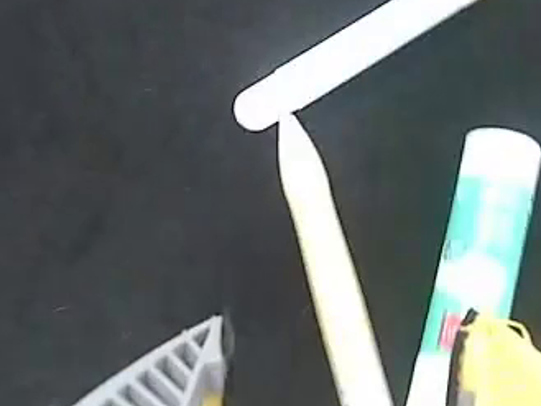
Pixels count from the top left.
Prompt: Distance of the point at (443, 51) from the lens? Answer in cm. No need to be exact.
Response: Its depth is about 21 centimetres.

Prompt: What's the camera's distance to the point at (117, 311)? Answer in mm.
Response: Estimated at 190 millimetres.

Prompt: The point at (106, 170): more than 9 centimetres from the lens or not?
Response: yes

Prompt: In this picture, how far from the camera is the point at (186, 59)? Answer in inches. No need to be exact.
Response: Looks like 8 inches.

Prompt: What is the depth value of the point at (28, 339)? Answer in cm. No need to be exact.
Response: Maybe 19 centimetres.

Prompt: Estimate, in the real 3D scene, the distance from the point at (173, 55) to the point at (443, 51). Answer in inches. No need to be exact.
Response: The distance is about 3 inches.

